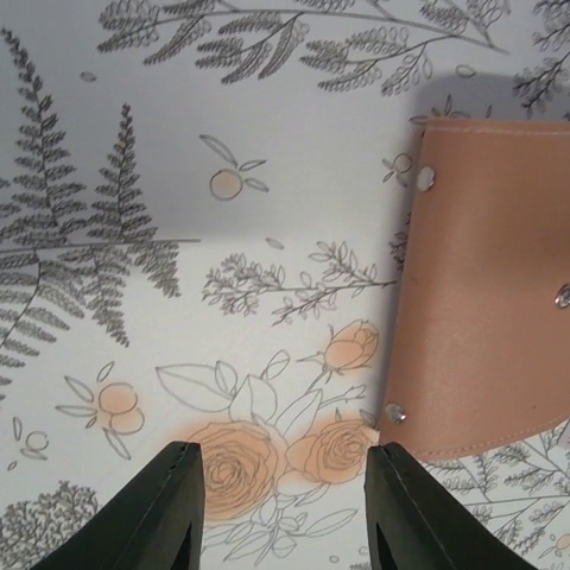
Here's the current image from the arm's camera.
Prompt: State whether the card holder seen at x=521, y=207 appears to the left or right of the gripper in the photo. Answer in JSON.
Response: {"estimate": "right"}

Prompt: Within the camera frame, is the metal stud seen at x=567, y=296 situated up or down from the card holder seen at x=521, y=207? Answer in JSON.
Response: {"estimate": "down"}

Prompt: Seen in this image, does the metal stud seen at x=567, y=296 lie right or left of the gripper? Answer in JSON.
Response: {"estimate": "right"}

